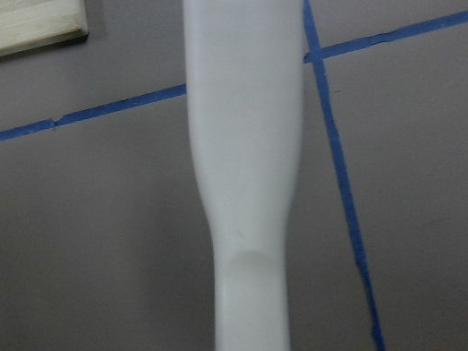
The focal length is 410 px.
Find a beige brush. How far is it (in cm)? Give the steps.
Pixel: (242, 151)
Edges: (193, 162), (299, 159)
Span in pixels = sqrt((299 - 193)^2 + (162 - 159)^2) = 106 px
Actual span: about 3.5 cm
Distance from the camera = focal length * actual span / span in pixels = 410 * 3.5 / 106 = 13.5 cm
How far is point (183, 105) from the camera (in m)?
0.41
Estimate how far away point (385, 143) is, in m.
0.38
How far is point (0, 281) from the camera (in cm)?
43.3
